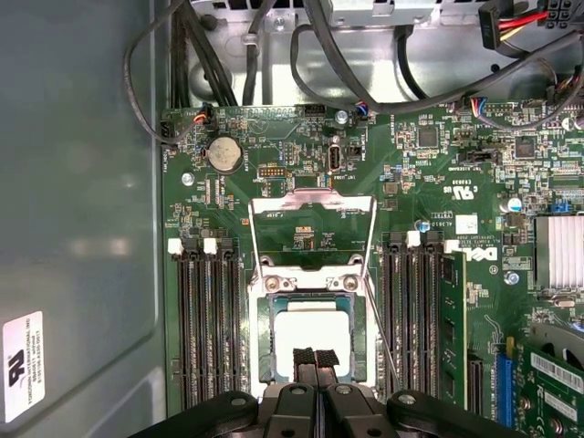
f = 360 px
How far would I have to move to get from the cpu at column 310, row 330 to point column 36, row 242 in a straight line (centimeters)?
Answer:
approx. 14.4 cm
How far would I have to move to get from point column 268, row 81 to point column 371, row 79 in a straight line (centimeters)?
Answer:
approx. 6.7 cm
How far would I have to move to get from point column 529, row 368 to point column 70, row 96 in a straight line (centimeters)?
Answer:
approx. 25.2 cm
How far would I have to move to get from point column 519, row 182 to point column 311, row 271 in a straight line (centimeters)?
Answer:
approx. 13.6 cm
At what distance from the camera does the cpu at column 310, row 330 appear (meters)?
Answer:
approx. 0.211 m
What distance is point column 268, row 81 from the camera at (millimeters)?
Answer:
approx. 234 mm
